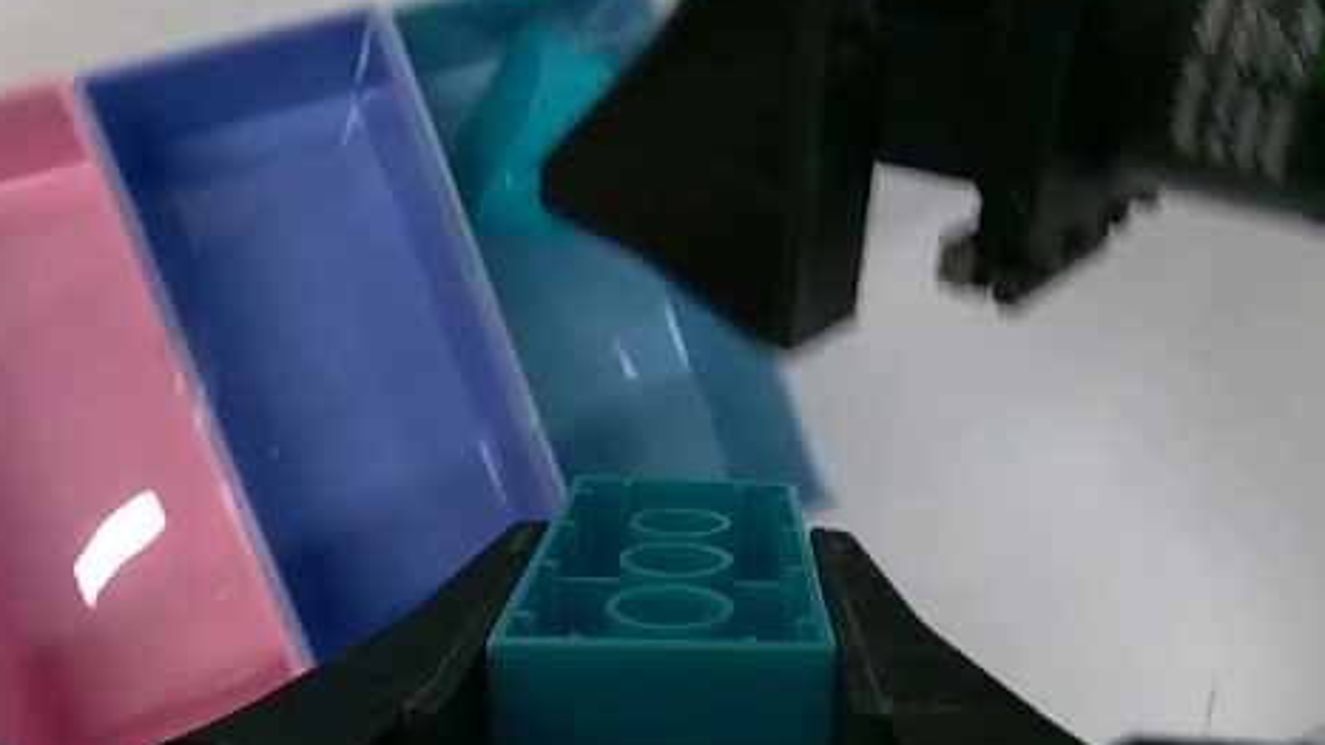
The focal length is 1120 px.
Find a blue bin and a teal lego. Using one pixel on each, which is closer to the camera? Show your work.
Blue bin: pixel (285, 183), depth ≈ 33.8 cm
Teal lego: pixel (663, 646), depth ≈ 10.0 cm
Comparison: 10.0 < 33.8
Closer to the camera: teal lego
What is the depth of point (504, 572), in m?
0.124
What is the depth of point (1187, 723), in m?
0.457
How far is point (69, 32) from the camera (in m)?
0.320
